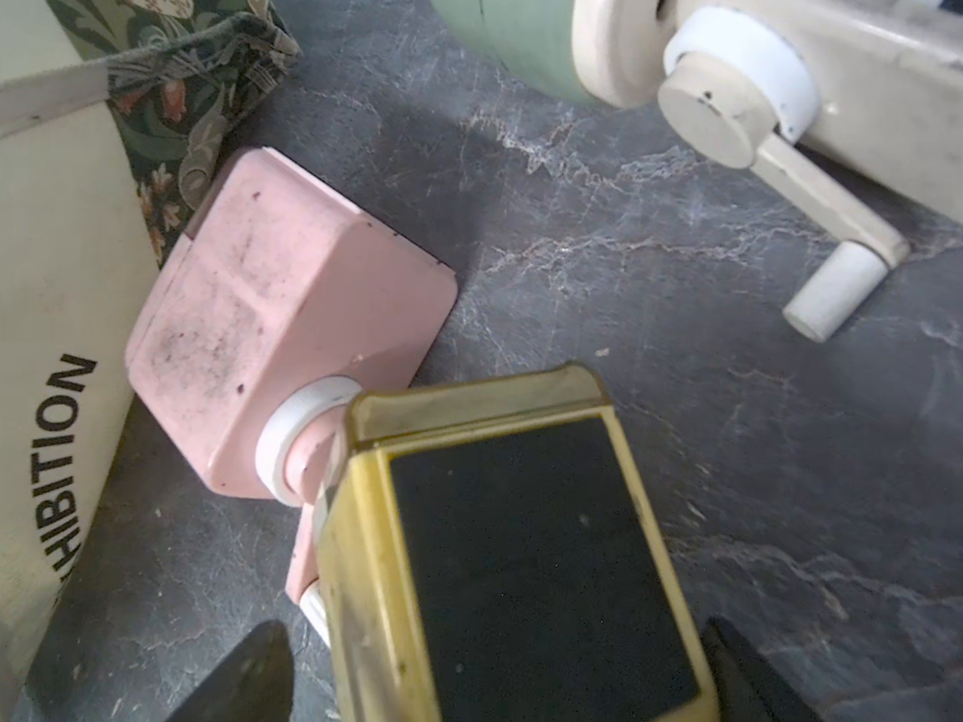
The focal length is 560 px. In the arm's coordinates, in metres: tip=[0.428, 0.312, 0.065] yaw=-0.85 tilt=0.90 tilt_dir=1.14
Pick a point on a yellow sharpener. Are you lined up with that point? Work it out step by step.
Yellow sharpener: at (539, 555)
Spot straight below the gripper: (500, 670)
Offset right in the image ≈ 0.014 m
Offset up in the image ≈ 0.018 m
Image right, in the arm's axes = (cos(yaw), sin(yaw)) = (cos(-0.85), sin(-0.85)) = (0.660, -0.751)
Image up, in the arm's axes = (-sin(yaw), cos(yaw)) = (0.751, 0.660)
Move = offset right × image right + offset up × image up = 0.014 × (0.660, -0.751) + 0.018 × (0.751, 0.660) = (0.023, 0.001) m
New position = tip + move = (0.428, 0.312) + (0.023, 0.001) = (0.451, 0.313) m
Length of the move = √(0.023² + 0.001²) = 0.023 m
Lined up (within 0.02 m)? 0.023 ≥ 0.02, so no
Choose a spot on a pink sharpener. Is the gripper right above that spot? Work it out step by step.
Pink sharpener: at (273, 322)
Spot straight below the gripper: (500, 670)
Offset right in the image ≈ -0.059 m
Offset up in the image ≈ 0.068 m
Image right, in the arm's axes = (cos(yaw), sin(yaw)) = (cos(-0.85), sin(-0.85)) = (0.660, -0.751)
Image up, in the arm's axes = (-sin(yaw), cos(yaw)) = (0.751, 0.660)
Move = offset right × image right + offset up × image up = -0.059 × (0.660, -0.751) + 0.068 × (0.751, 0.660) = (0.012, 0.089) m
New position = tip + move = (0.428, 0.312) + (0.012, 0.089) = (0.440, 0.401) m
Length of the move = √(0.012² + 0.089²) = 0.090 m
Lined up (within 0.02 m)? 0.090 ≥ 0.02, so no
